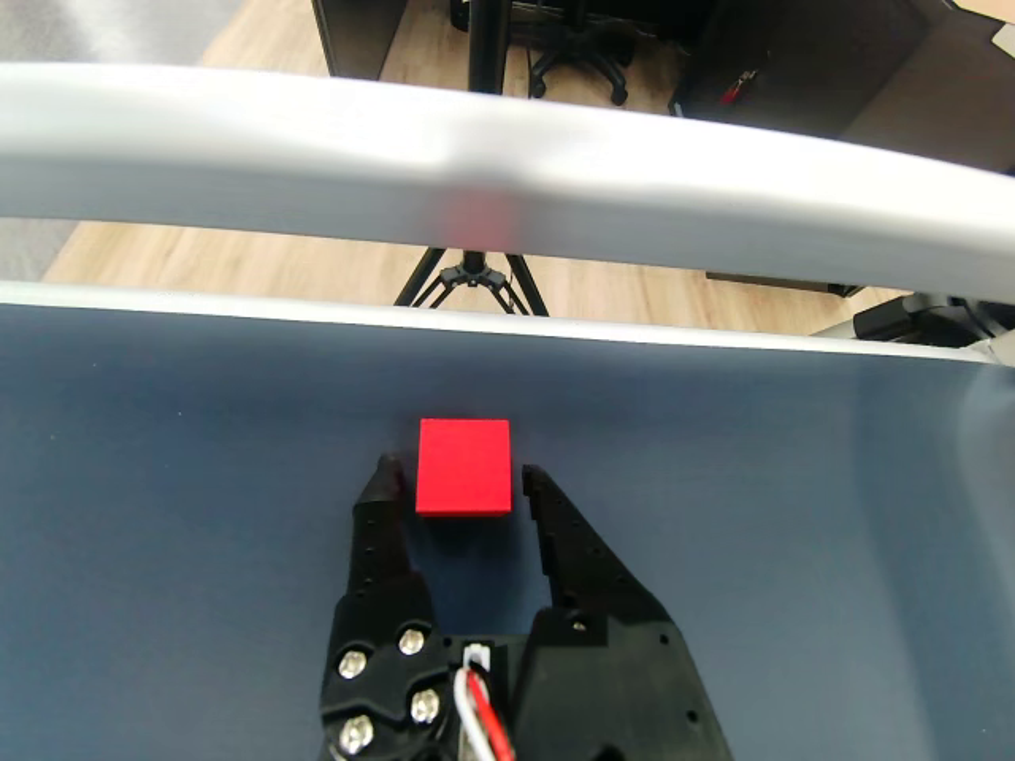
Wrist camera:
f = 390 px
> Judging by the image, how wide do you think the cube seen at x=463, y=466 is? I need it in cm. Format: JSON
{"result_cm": 3.2}
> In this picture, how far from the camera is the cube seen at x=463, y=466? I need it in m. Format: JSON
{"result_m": 0.134}
